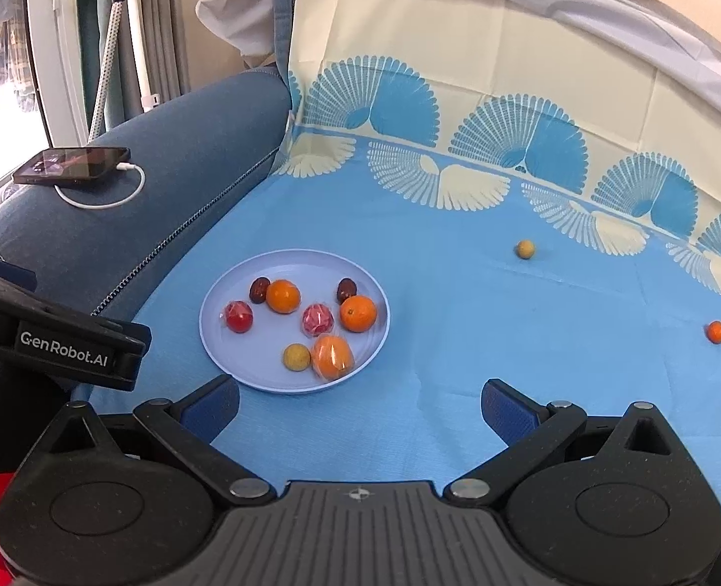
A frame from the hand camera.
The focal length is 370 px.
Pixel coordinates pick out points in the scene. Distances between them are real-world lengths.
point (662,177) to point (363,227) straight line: 63 cm
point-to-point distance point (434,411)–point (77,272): 38 cm
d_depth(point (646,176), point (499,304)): 12 cm
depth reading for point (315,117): 68 cm
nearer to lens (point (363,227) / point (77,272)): Point (77,272)
